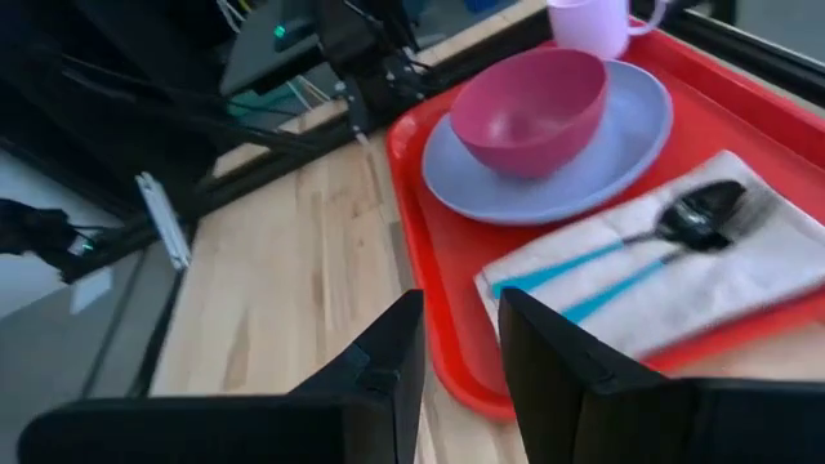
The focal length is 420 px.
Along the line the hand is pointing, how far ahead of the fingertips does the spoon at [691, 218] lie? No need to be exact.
0.21 m or so.
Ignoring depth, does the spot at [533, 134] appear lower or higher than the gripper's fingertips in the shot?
The spot at [533, 134] is higher in the shot.
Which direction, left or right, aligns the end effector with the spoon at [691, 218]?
Easy: right.
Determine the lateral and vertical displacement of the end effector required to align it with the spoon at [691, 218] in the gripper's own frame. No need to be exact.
It's 0.20 m to the right and 0.05 m down in the gripper's frame.
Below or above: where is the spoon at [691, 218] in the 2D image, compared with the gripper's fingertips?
The spoon at [691, 218] appears above the gripper's fingertips in the 2D image.
